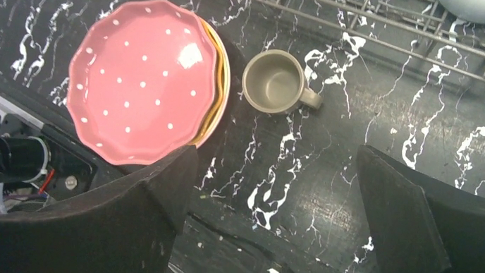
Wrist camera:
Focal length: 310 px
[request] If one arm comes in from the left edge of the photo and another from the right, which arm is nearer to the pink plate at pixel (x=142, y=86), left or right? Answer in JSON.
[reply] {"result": "left"}
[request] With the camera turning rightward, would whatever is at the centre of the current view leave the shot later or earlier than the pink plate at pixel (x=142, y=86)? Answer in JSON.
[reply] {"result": "later"}
